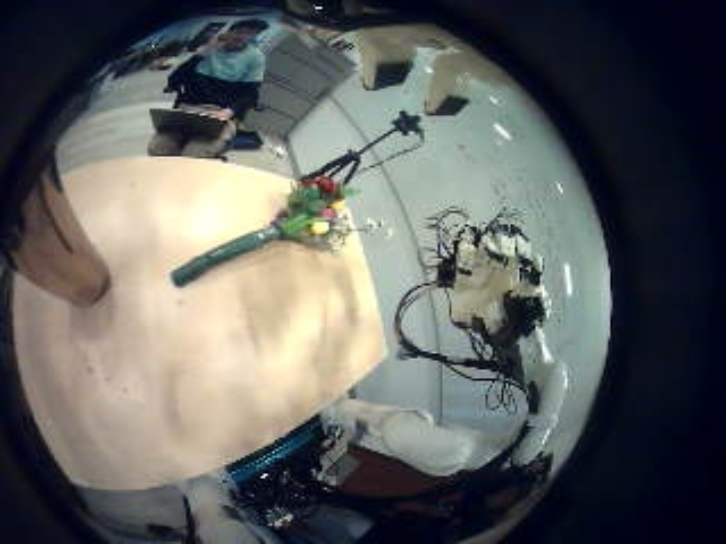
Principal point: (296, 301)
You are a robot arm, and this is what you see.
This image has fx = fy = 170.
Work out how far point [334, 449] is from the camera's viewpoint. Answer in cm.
around 125.1 centimetres

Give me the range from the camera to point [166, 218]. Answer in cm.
around 28.4 centimetres

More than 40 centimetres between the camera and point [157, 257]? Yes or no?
no

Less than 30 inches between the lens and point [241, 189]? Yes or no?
yes

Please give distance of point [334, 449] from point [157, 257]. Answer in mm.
around 1886 millimetres

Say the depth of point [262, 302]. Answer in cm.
around 39.4 centimetres

